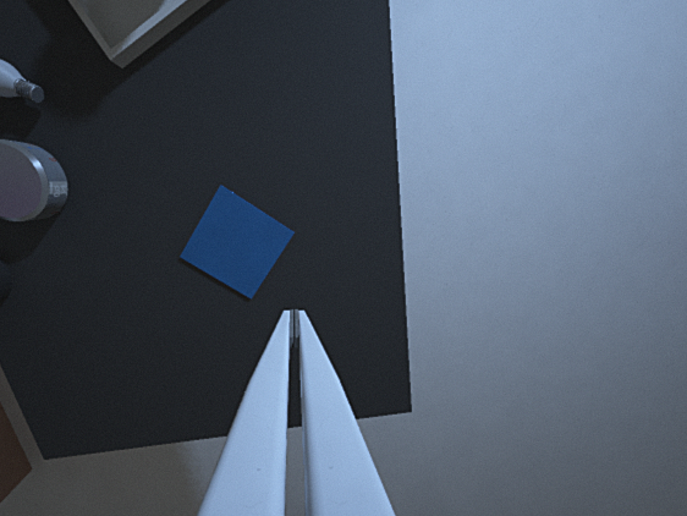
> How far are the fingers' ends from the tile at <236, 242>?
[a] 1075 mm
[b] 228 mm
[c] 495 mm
[b] 228 mm
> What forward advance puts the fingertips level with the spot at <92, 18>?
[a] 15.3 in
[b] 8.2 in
[b] 8.2 in
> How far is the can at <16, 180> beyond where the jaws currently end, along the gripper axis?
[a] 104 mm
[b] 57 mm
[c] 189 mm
[c] 189 mm
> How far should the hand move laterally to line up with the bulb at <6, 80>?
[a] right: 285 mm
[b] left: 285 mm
[b] left: 285 mm
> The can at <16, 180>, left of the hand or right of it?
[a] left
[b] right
[a] left
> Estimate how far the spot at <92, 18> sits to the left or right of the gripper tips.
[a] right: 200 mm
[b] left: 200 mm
[b] left: 200 mm
